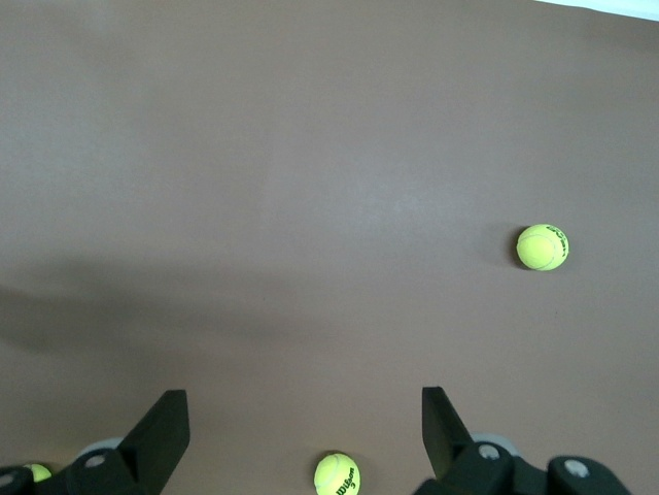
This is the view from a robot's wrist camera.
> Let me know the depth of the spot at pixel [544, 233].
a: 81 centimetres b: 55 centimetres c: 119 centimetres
b
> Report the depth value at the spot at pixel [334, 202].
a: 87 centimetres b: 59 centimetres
b
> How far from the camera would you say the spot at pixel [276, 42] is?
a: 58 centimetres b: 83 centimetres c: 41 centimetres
a
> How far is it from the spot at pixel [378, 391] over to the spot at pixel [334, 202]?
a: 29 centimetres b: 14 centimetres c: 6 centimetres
a
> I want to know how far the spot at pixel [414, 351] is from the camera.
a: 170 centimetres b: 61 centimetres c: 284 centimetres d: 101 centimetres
b
